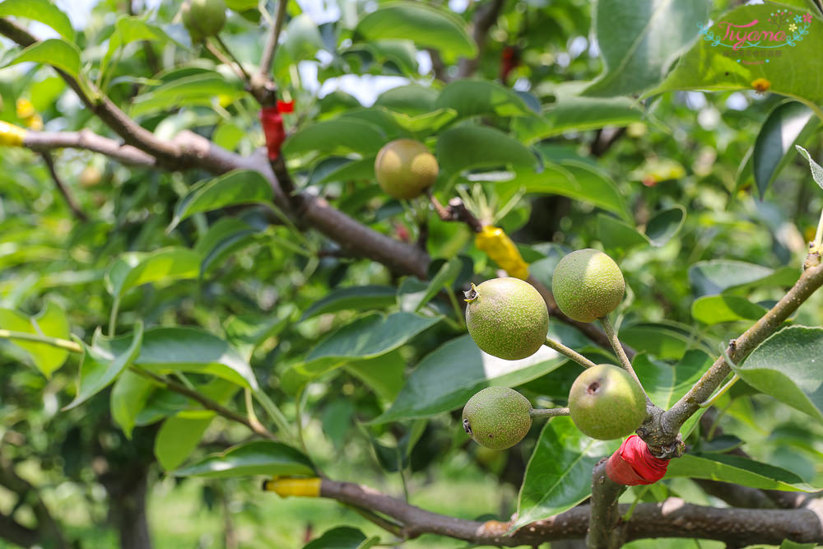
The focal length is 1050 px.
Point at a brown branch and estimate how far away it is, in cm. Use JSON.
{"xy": [207, 403], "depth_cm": 61.8}
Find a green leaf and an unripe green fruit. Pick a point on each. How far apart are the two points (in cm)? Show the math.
Green leaf: pixel (462, 379), depth: about 52.2 cm
Unripe green fruit: pixel (507, 318), depth: about 36.5 cm
Difference in the image plane: about 3.8 cm
Depth difference = 52.2 - 36.5 = 15.7 cm
Total distance = sqrt(difference in the image plane^2 + depth difference^2) = sqrt(3.8^2 + 15.7^2) = 16.2 cm
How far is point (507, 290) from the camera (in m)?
0.368
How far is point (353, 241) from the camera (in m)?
0.656
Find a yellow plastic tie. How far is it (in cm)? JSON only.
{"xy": [294, 486], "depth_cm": 58.7}
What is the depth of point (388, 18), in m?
0.679
